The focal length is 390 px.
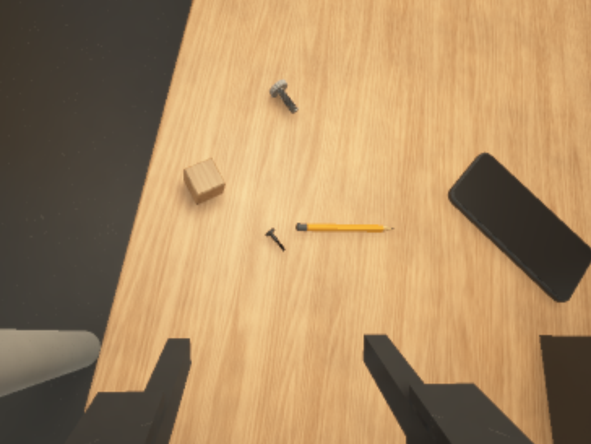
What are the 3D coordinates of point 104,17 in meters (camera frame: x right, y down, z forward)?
(-0.612, -0.651, 1.195)

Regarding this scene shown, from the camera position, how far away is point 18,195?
3.215ft

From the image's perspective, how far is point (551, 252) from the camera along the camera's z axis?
0.415m

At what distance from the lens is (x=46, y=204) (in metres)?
0.994

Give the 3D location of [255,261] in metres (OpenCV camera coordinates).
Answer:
(-0.036, 0.035, 0.335)

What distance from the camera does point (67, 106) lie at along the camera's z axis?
1083 millimetres

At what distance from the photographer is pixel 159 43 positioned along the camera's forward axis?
1224 millimetres

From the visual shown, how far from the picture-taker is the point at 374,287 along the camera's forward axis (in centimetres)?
36.0

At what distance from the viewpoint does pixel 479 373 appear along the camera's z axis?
365 mm

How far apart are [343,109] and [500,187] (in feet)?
0.594

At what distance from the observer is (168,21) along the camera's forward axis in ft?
4.111

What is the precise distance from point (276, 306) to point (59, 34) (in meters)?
1.254

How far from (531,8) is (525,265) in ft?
1.121

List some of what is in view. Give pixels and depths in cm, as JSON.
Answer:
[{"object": "bolt", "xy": [283, 95], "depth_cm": 37.5}, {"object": "phone", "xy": [521, 226], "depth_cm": 41.4}, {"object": "pencil", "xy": [341, 228], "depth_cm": 35.9}, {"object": "cube", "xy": [203, 181], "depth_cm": 31.4}]
